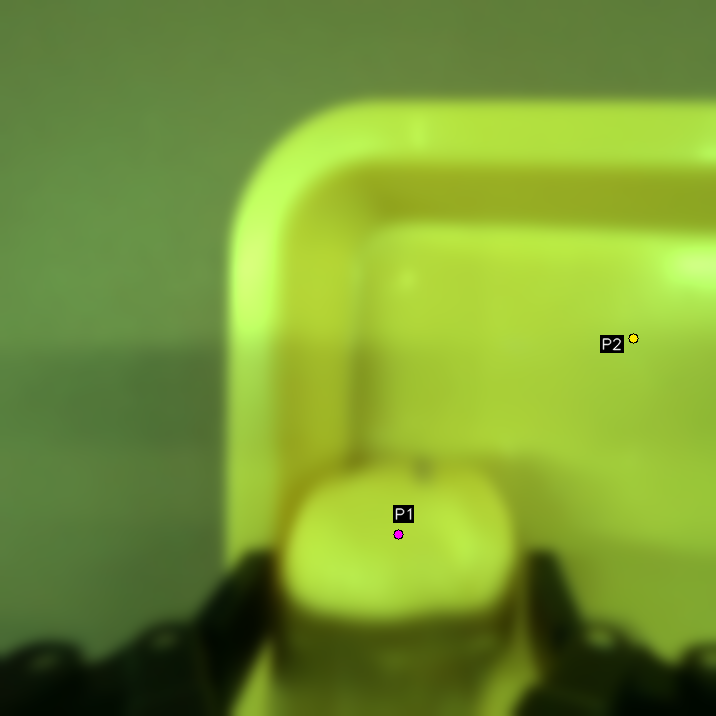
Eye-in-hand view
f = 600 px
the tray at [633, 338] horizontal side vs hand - Right.
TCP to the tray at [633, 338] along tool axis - 1.3cm.
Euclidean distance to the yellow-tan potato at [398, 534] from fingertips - 3.3cm.
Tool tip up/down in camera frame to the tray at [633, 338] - Up.
